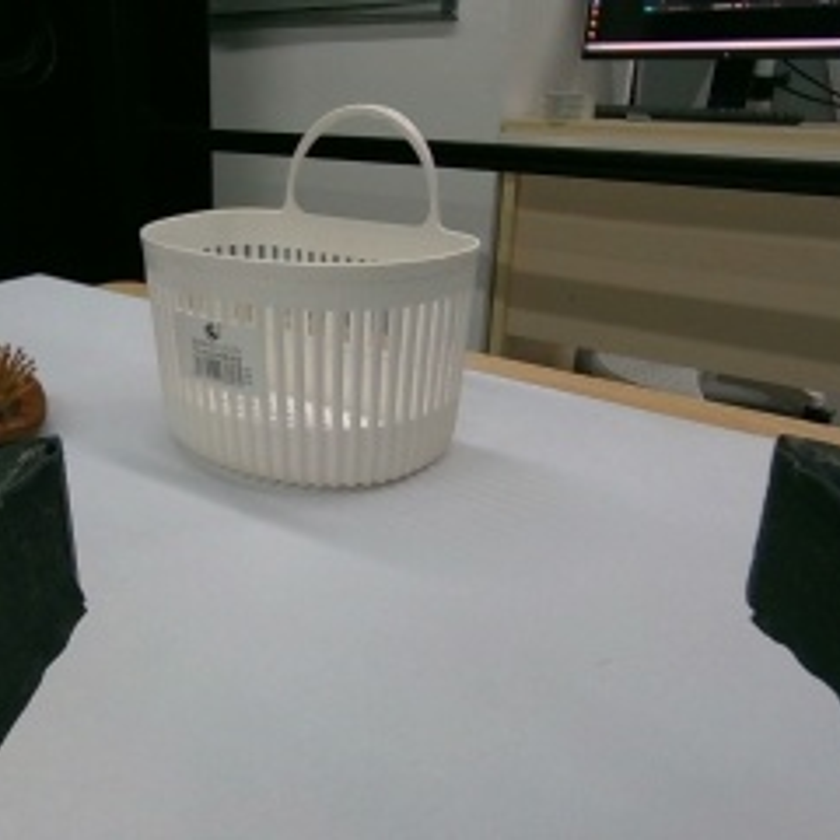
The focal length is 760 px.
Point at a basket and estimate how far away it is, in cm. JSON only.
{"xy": [306, 306], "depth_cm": 29.4}
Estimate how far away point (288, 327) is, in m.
0.298
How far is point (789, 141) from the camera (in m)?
1.212
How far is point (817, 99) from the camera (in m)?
1.690
